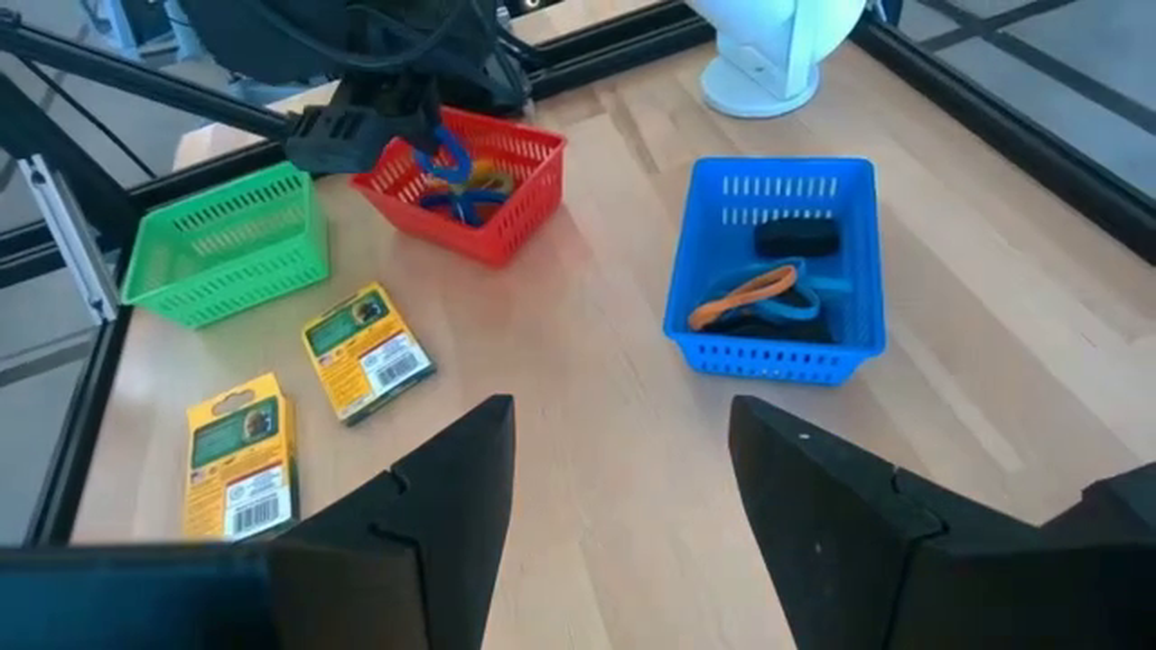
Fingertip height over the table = 0.227 metres
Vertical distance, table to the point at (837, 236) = 0.016 metres
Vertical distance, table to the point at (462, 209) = 0.020 metres
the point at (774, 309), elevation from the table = 0.028 metres
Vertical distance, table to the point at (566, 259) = 0.000 metres
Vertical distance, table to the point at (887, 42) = 0.015 metres
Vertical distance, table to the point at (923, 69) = 0.016 metres
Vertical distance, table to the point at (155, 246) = 0.046 metres
